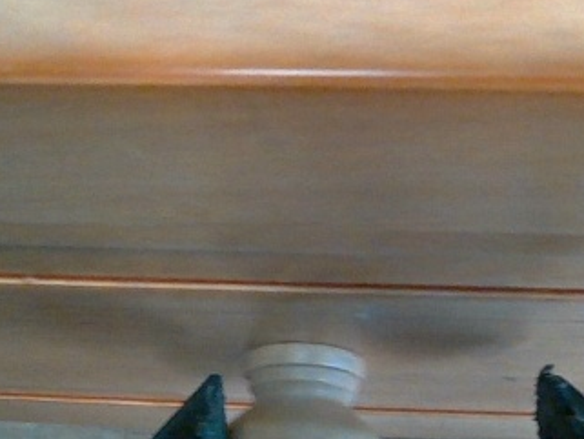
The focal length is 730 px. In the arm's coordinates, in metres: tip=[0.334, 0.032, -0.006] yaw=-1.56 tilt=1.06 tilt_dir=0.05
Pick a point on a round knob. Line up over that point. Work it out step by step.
Round knob: pixel (304, 418)
Where the gripper would land: (371, 395)
Gap right in the image ≈ -0.009 m
Gap up in the image ≈ -0.004 m
Image right, in the arm's axes = (cos(yaw), sin(yaw)) = (cos(-1.56), sin(-1.56)) = (0.011, -1.000)
Image up, in the arm's axes = (-sin(yaw), cos(yaw)) = (1.000, 0.011)
Move = gap right × image right + gap up × image up = -0.009 × (0.011, -1.000) + (-0.004) × (1.000, 0.011) = (-0.004, 0.009) m
New position = tip + move = (0.334, 0.032) + (-0.004, 0.009) = (0.330, 0.041) m
Length of the move = √((-0.004)² + 0.009²) = 0.010 m
Lined up before the move (within 0.02 m)? 0.010 < 0.02, so yes
